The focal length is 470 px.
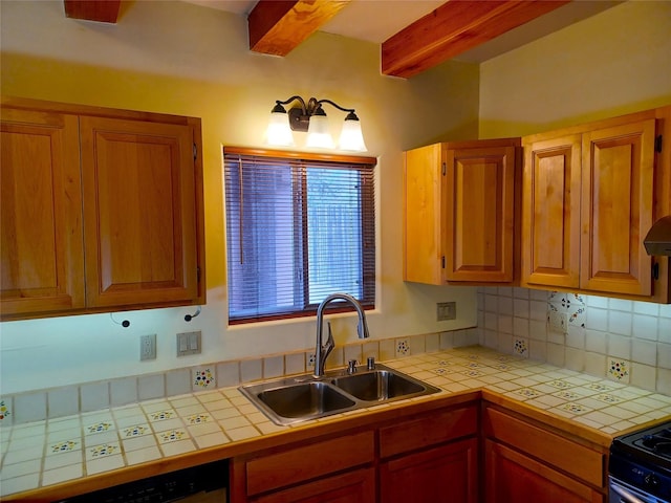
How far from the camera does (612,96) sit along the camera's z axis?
2.16 metres

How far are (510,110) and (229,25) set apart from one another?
5.25 feet

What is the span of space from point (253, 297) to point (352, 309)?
1.81 ft

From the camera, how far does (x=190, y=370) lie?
6.77 ft

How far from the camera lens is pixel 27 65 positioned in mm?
1735

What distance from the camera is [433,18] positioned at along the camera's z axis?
2117mm

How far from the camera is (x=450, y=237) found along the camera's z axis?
2348 millimetres

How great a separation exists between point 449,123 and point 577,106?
0.68 m

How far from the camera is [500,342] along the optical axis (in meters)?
2.77

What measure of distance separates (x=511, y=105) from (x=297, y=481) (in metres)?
2.25

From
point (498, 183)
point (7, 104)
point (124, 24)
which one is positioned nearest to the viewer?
point (7, 104)

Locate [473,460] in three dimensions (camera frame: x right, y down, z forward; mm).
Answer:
(623, 946, 2113)

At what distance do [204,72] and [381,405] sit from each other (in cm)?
162

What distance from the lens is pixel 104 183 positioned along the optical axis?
161 centimetres

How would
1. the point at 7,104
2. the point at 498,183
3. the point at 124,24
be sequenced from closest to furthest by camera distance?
the point at 7,104
the point at 124,24
the point at 498,183

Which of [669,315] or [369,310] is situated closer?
[669,315]

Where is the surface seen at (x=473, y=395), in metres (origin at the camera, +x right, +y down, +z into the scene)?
(0.61, 0.64, 2.08)

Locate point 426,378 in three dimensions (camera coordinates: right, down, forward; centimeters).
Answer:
(44, 62, 226)

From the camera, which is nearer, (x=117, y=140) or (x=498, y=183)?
(x=117, y=140)

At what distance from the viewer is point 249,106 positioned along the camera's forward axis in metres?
2.16

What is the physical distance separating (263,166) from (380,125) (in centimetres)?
70

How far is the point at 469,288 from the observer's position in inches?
113

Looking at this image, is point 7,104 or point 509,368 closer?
point 7,104
